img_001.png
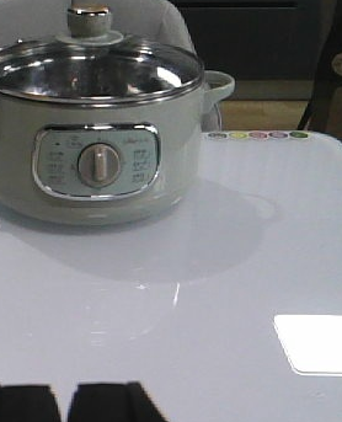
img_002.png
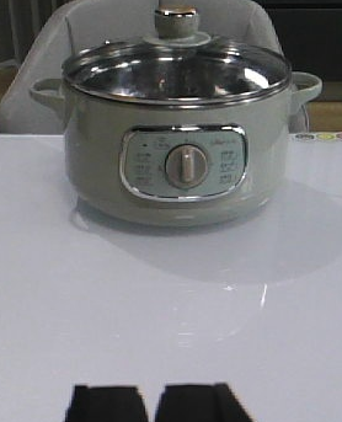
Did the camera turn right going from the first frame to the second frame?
no

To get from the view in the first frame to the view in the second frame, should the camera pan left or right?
left

